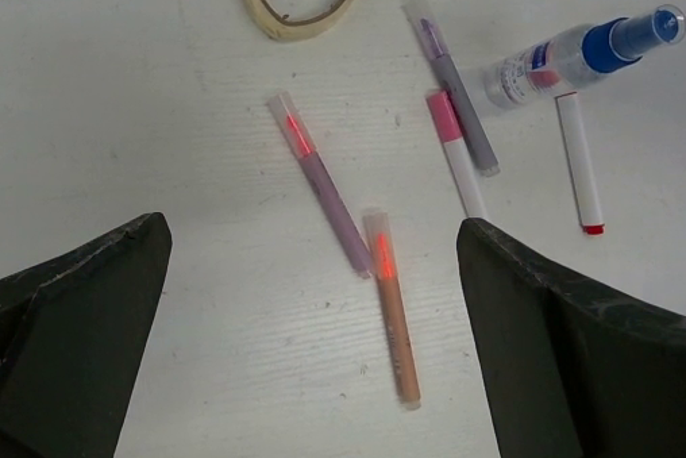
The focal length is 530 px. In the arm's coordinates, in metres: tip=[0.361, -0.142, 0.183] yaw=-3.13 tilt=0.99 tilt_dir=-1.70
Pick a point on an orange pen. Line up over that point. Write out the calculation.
Orange pen: pixel (377, 230)
Where the gripper would land: (261, 222)
Gap right in the image ≈ 0.068 m
Gap up in the image ≈ -0.004 m
Image right, in the arm's axes = (cos(yaw), sin(yaw)) = (cos(-3.13), sin(-3.13)) = (-1.000, -0.012)
Image up, in the arm's axes = (-sin(yaw), cos(yaw)) = (0.012, -1.000)
Move = gap right × image right + gap up × image up = 0.068 × (-1.000, -0.012) + (-0.004) × (0.012, -1.000) = (-0.068, 0.003) m
New position = tip + move = (0.361, -0.142) + (-0.068, 0.003) = (0.293, -0.139) m
Length of the move = √((-0.068)² + 0.003²) = 0.068 m
Lined up before the move (within 0.02 m)? 0.068 ≥ 0.02, so no
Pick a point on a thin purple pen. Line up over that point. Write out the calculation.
Thin purple pen: pixel (281, 106)
Where the gripper would land: (261, 222)
Gap right in the image ≈ 0.009 m
Gap up in the image ≈ 0.068 m
Image right, in the arm's axes = (cos(yaw), sin(yaw)) = (cos(-3.13), sin(-3.13)) = (-1.000, -0.012)
Image up, in the arm's axes = (-sin(yaw), cos(yaw)) = (0.012, -1.000)
Move = gap right × image right + gap up × image up = 0.009 × (-1.000, -0.012) + 0.068 × (0.012, -1.000) = (-0.008, -0.068) m
New position = tip + move = (0.361, -0.142) + (-0.008, -0.068) = (0.353, -0.210) m
Length of the move = √((-0.008)² + (-0.068)²) = 0.068 m
Lined up before the move (within 0.02 m)? 0.068 ≥ 0.02, so no
